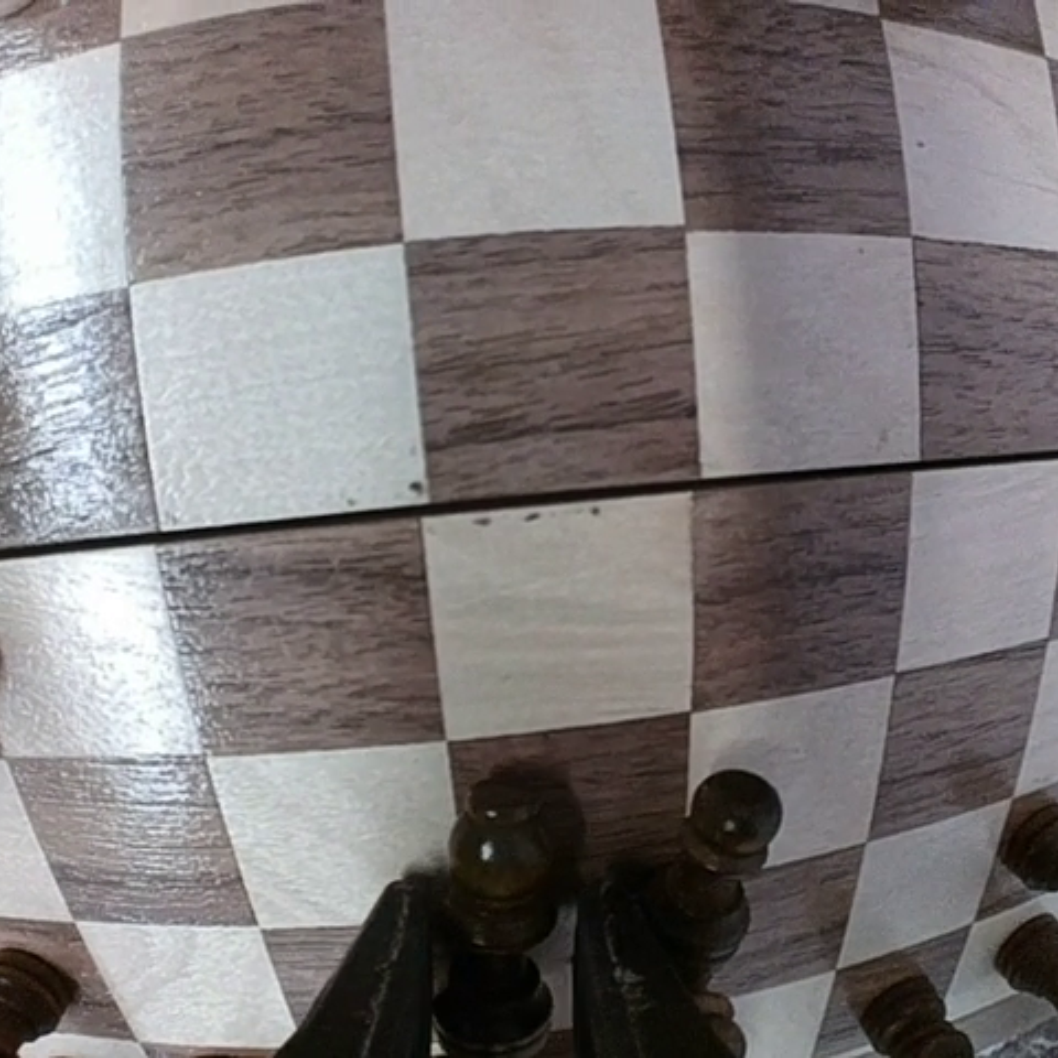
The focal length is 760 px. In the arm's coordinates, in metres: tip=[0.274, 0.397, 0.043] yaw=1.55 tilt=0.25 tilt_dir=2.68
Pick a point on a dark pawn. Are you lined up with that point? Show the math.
Dark pawn: at (1037, 957)
Going straight down, the gripper lands at: (502, 914)
Offset right in the picture ~ 0.106 m
Offset up in the picture ~ -0.035 m
Picture right, in the arm's axes = (cos(yaw), sin(yaw)) = (cos(1.55), sin(1.55)) = (0.021, 1.000)
Picture up, in the arm's axes = (-sin(yaw), cos(yaw)) = (-1.000, 0.021)
Move = offset right * picture right + offset up * picture up = 0.106 * (0.021, 1.000) + (-0.035) * (-1.000, 0.021) = (0.037, 0.105) m
New position = tip + move = (0.274, 0.397) + (0.037, 0.105) = (0.311, 0.502) m
Distance to move = sqrt(0.037**2 + 0.105**2) = 0.111 m
Lined up (within 0.02 m)? 0.111 >= 0.02, so no
